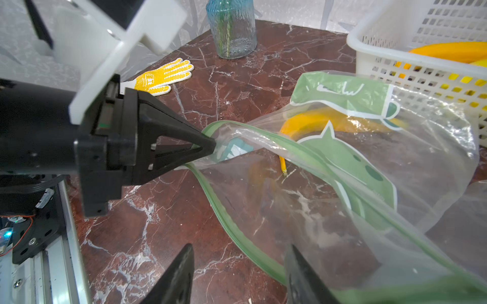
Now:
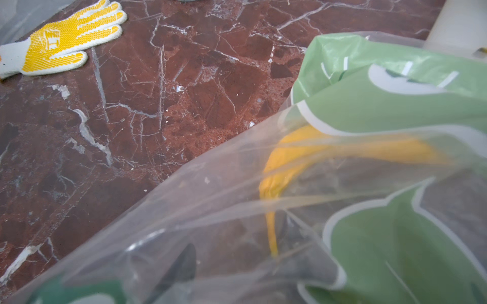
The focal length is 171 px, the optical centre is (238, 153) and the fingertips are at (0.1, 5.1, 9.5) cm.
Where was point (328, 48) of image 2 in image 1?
[309, 78]
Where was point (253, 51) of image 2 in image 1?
[271, 83]
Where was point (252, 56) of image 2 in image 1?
[270, 86]
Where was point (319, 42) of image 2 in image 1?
[304, 76]
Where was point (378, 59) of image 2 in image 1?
[332, 82]
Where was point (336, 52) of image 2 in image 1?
[313, 80]
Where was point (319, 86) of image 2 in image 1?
[304, 95]
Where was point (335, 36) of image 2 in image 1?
[311, 73]
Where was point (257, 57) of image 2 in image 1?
[273, 86]
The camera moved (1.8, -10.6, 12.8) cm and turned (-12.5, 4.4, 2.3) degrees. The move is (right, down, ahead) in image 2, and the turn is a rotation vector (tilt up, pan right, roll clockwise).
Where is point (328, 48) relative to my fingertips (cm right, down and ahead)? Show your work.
Same point in image 1: (309, 78)
Lens distortion: small
Without the rotation = (309, 78) rotated by (12.5, -4.4, -2.3) degrees = (298, 28)
Disparity in x = 298 − 328 = -30 px
Pixels from centre = 298 − 238 = 60 px
Depth = (focal length × move right − pixels from centre × move ahead) / disparity = (171 × 1.8 − 60 × 12.8) / (-30) = (307.8 − 768) / (-30) = -460.2 / (-30) = 15.3 cm
Right of the camera ≈ 8.1 cm
Down from the camera ≈ -8.8 cm
From the fingertips = (right, down, depth) − fingertips = (8.1, -8.8, 15.3) − (0.1, 5.1, 9.5) = (8.0, -13.9, 5.8) cm
Is that point where the fingertips would close? no
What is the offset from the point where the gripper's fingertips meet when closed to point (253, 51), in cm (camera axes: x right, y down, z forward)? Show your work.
Same point in image 1: (271, 83)
Lens distortion: small, but non-square pixels can throw off triangulation
Depth ≈ 22.6 cm
Right of the camera ≈ 2.0 cm
Down from the camera ≈ -12.6 cm
From the fingertips = (right, down, depth) − fingertips = (2.0, -12.6, 22.6) − (0.1, 5.1, 9.5) = (1.9, -17.7, 13.1) cm
Is that point where the fingertips would close? no
